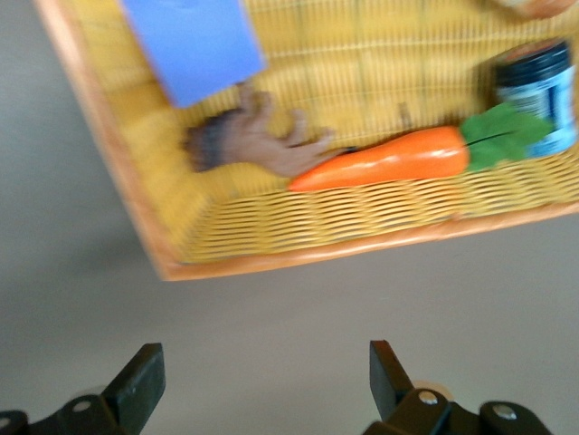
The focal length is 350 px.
Input: quick check: point (325, 177) or point (466, 384) closer to cam? Answer in a sentence.
Output: Point (325, 177) is closer to the camera.
Input: quick check: point (367, 391) or point (31, 317) closer to cam? Answer in a sentence.
Output: Point (31, 317) is closer to the camera.
Input: quick check: point (325, 386) or point (408, 129) closer to cam? Answer in a sentence.
Output: Point (408, 129) is closer to the camera.
Input: What's the camera depth reading for point (211, 181)? Tell me briefly.
Output: 29.2 centimetres or so.
Input: Measure the straight-line distance from point (31, 317) to point (408, 129). Tell me briefly.
Output: About 39.6 centimetres, straight-line.
